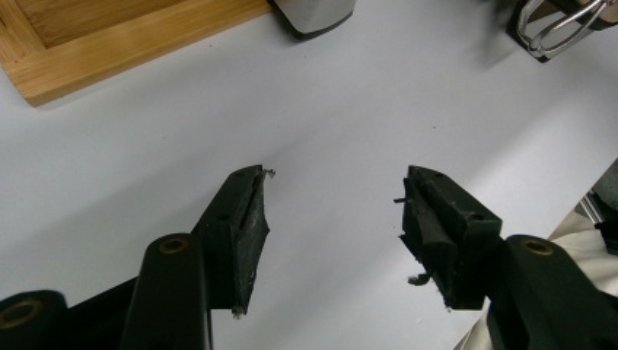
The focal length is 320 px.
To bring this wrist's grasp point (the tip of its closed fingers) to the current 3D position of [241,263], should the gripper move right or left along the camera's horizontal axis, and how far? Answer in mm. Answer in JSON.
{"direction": "left", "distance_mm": 26}

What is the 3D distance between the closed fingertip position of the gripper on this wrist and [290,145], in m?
0.090

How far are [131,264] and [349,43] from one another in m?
0.195

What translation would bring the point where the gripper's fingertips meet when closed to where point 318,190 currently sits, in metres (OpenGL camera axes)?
(-0.004, -0.002, -0.084)

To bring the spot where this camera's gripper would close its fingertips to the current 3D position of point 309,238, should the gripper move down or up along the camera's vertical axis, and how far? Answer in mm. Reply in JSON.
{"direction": "down", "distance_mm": 30}

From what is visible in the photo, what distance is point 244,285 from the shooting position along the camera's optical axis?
8.1cm

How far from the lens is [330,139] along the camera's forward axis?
20.6 centimetres

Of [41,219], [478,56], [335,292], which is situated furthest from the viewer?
[478,56]

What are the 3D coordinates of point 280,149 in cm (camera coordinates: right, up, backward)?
(-1.8, 1.6, -19.5)

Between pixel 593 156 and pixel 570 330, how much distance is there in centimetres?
32.4

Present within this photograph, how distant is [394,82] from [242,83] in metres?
0.110

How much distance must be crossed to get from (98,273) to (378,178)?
0.167m

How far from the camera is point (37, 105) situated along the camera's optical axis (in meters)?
0.159

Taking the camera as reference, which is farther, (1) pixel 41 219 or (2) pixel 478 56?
(2) pixel 478 56

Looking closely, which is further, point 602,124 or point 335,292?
point 602,124

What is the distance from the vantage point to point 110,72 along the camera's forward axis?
0.554 feet

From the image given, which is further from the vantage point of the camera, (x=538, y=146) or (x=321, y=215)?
(x=538, y=146)

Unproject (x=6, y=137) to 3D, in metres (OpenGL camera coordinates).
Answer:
(-0.148, 0.018, -0.153)

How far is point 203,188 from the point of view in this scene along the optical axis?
0.177 meters

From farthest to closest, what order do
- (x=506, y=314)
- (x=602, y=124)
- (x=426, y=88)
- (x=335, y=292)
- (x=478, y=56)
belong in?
(x=602, y=124), (x=478, y=56), (x=426, y=88), (x=335, y=292), (x=506, y=314)

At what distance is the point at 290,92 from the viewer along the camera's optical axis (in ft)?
0.670

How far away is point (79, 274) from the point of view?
5.98 inches

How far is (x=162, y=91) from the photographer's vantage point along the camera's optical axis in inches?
7.09

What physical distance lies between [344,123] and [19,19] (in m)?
0.182

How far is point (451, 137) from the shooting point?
23.7 centimetres

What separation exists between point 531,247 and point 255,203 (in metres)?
0.068

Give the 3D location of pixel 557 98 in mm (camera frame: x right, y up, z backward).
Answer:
(226, 70, -285)
